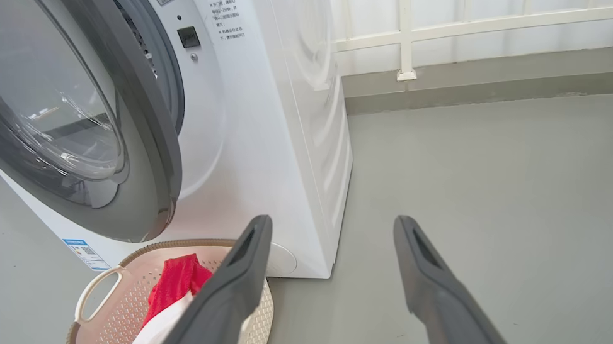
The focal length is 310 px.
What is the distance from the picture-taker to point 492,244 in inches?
24.40

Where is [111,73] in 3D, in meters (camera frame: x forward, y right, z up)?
(0.289, -0.173, 0.087)

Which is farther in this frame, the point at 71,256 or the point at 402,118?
the point at 402,118

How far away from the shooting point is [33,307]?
0.771 meters

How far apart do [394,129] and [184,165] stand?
0.809m

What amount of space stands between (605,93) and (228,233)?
4.376 ft

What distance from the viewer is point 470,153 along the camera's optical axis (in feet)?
2.981

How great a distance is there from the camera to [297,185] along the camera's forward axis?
47.8 cm

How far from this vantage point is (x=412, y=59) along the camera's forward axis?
54.36 inches

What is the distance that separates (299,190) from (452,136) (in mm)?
735

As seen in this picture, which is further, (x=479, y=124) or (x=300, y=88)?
(x=479, y=124)

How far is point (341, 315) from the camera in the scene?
563 mm

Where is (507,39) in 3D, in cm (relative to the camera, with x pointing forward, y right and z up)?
(126.2, 82.4, 54.4)

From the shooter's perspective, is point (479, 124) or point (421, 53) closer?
point (479, 124)

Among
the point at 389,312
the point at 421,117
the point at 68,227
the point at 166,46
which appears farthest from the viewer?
the point at 421,117

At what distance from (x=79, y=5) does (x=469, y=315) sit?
344mm

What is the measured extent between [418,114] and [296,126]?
2.833ft

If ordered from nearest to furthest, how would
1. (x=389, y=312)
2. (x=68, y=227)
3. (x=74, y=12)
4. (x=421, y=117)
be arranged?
(x=74, y=12) → (x=389, y=312) → (x=68, y=227) → (x=421, y=117)

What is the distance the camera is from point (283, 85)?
16.35 inches

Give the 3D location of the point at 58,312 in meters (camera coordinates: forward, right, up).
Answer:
(0.738, -0.605, -0.341)

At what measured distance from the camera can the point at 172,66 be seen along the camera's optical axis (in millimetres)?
427

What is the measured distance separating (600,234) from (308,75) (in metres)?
0.664

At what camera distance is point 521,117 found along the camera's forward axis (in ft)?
3.330
